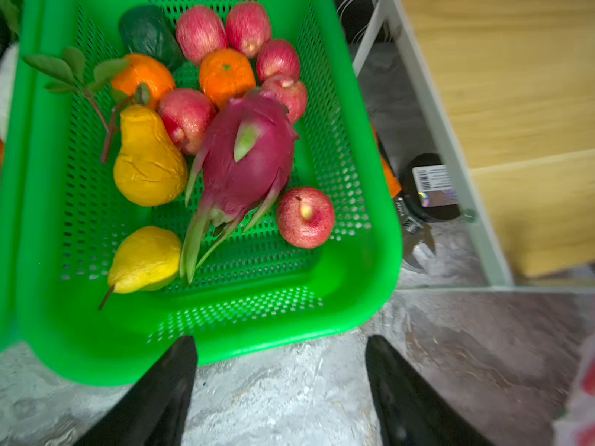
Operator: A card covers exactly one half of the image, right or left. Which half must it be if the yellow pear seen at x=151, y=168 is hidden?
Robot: left
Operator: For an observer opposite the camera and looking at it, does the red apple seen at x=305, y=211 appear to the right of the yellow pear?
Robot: no
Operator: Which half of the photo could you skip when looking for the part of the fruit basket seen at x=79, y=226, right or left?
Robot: right
